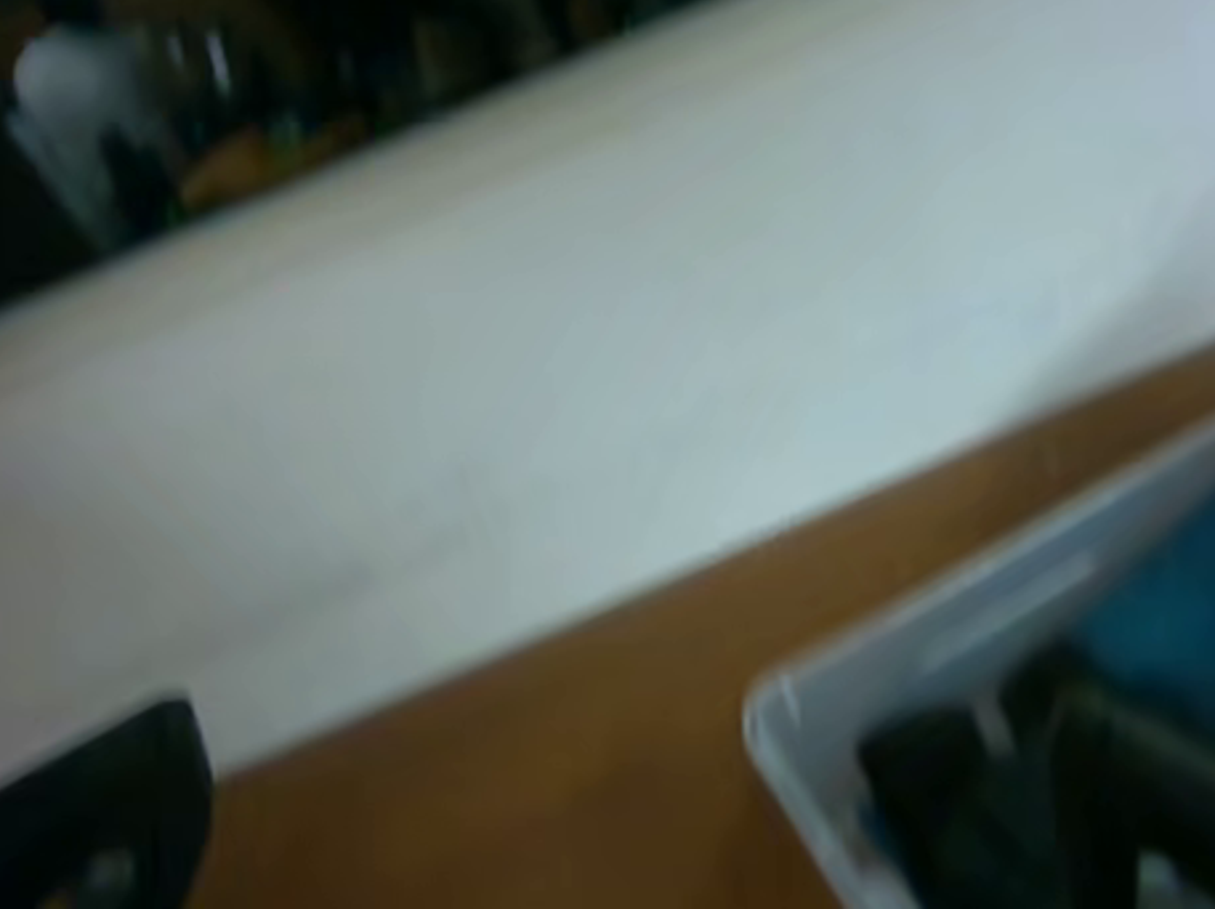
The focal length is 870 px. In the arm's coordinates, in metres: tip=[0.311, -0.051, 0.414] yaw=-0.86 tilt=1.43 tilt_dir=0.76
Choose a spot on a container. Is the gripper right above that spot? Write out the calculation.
Container: pixel (929, 655)
Where the gripper would land: below the picture
Gap right in the picture ≈ 0.061 m
Gap up in the picture ≈ 0.252 m
Picture right, in the arm's axes = (cos(yaw), sin(yaw)) = (cos(-0.86), sin(-0.86)) = (0.652, -0.758)
Picture up, in the arm's axes = (-sin(yaw), cos(yaw)) = (0.758, 0.652)
Move = gap right × picture right + gap up × picture up = 0.061 × (0.652, -0.758) + 0.252 × (0.758, 0.652) = (0.231, 0.118) m
New position = tip + move = (0.311, -0.051) + (0.231, 0.118) = (0.542, 0.067) m
Distance to move = √(0.231² + 0.118²) = 0.259 m
Lined up (within 0.02 m)? 0.259 ≥ 0.02, so no
